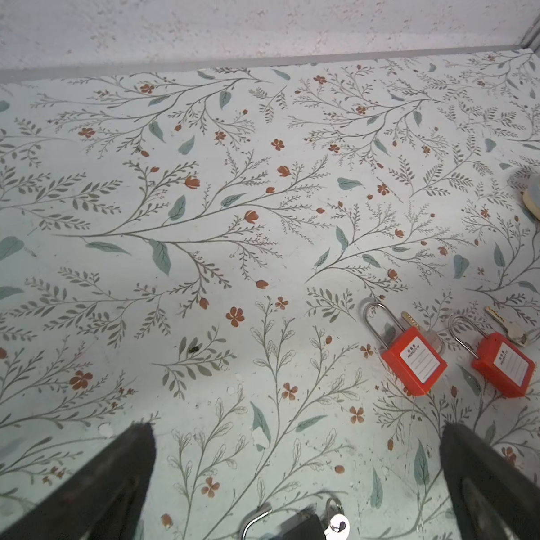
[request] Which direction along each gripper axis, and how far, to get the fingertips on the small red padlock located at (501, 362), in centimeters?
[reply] Right: 20.1 centimeters, down: 12.1 centimeters and forward: 15.8 centimeters
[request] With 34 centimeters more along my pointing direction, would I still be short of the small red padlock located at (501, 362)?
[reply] No
